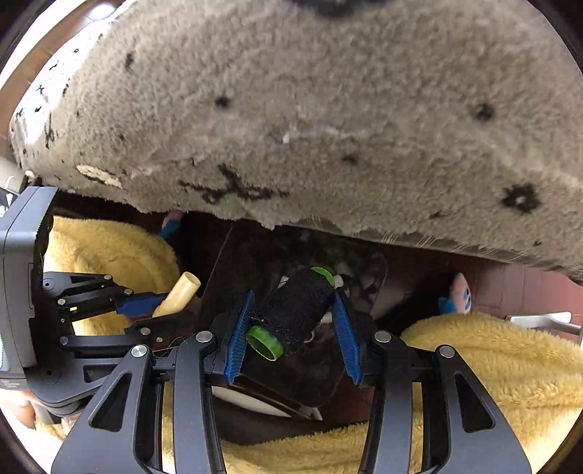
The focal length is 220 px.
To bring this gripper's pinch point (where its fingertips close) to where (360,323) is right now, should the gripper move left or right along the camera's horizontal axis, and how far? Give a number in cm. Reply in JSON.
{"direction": "right", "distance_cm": 2.8}

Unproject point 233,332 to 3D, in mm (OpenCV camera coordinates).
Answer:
(-22, 36, 81)

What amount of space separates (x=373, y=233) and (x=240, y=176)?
0.356 ft

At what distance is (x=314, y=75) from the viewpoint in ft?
0.197

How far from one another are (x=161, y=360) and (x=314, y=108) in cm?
10.9

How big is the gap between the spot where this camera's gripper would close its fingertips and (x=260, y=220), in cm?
9.4

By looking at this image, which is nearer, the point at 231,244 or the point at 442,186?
the point at 442,186

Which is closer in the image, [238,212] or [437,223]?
[437,223]

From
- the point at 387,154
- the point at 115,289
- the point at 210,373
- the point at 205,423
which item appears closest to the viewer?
the point at 205,423

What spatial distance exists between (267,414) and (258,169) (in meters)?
0.300

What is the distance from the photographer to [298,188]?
0.451 feet

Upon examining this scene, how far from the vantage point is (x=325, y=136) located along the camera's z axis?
0.289 ft

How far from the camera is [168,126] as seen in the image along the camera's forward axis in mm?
99

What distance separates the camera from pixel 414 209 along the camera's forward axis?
0.119 meters

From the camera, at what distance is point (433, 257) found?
0.370 metres

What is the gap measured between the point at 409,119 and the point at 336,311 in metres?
0.092

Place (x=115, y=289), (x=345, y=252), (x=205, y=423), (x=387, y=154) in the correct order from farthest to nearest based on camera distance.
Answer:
(x=345, y=252) > (x=115, y=289) > (x=387, y=154) > (x=205, y=423)

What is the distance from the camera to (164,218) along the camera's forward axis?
0.500 m

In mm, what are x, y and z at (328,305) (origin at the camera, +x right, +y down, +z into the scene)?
(20, 35, 113)

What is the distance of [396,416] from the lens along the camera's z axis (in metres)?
0.039

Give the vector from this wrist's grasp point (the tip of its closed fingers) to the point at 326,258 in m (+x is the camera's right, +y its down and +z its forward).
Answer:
(0.040, -0.015, 0.123)

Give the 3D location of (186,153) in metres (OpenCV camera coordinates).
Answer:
(-0.065, -0.054, 0.124)

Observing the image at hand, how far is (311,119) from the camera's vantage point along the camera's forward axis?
8.0cm

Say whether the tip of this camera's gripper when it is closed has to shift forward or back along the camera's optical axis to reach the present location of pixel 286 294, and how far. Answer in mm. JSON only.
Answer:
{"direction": "back", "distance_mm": 19}

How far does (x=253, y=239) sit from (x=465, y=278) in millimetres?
419

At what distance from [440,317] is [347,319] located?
0.240 meters

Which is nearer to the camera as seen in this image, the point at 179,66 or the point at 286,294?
the point at 179,66
